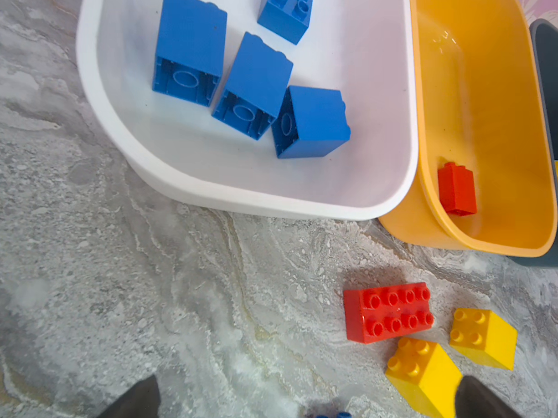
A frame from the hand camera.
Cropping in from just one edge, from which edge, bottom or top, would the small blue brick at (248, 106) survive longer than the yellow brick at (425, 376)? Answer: bottom
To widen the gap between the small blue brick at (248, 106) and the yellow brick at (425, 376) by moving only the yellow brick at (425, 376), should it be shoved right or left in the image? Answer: right
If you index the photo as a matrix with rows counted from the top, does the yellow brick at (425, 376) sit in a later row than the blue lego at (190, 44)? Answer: yes
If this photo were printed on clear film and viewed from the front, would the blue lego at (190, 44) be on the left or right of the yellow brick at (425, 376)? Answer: left
